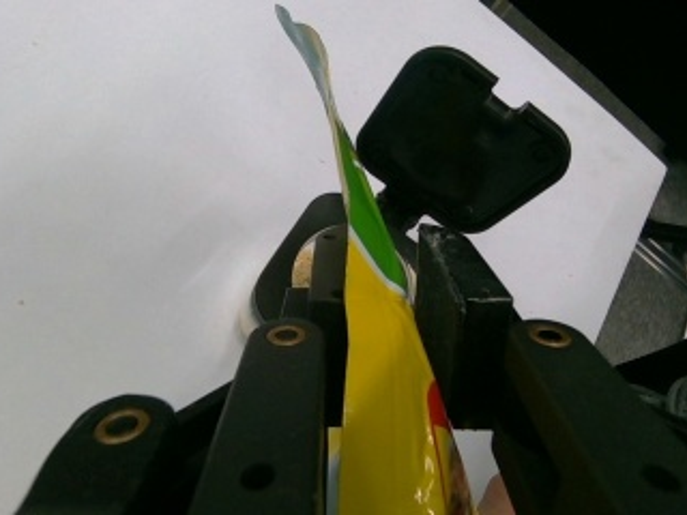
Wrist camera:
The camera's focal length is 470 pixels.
### delta depth pixel (368,48) vs the bag at (374,355)?
27.7 centimeters.

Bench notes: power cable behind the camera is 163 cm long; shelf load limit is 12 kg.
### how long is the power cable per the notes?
163 cm

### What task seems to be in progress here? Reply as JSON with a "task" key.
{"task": "holding a packet with the gripper near an open container, possibly to pour or place something"}

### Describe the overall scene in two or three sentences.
A black gripper is holding a thin, shiny packet in yellow and green over a white table. Behind it is a container with a black rim and a flipped-open black lid. Gray flooring and dark shapes show past the table edge on the right.

### depth from camera for pixel (464,174)
The camera is 19.7 centimeters from pixel (464,174).

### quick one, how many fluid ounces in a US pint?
There are 16 US fluid ounces in a US pint.

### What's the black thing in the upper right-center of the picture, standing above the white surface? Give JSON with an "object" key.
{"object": "open flip-up lid of a container"}

